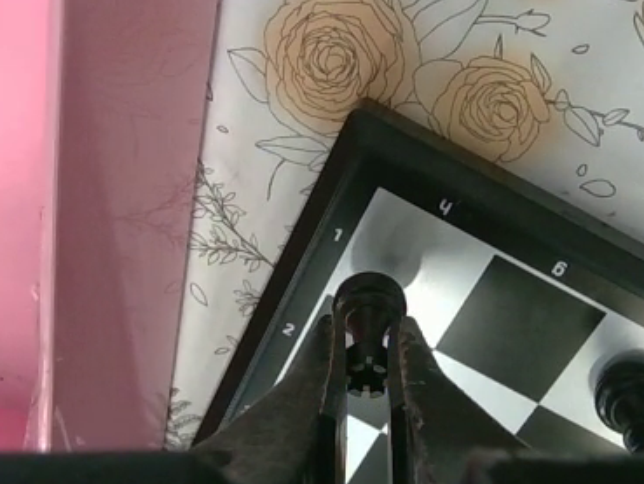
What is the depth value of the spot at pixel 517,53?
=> 161 mm.
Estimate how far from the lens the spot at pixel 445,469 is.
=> 69 mm.
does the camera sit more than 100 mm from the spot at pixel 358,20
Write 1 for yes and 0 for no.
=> 1
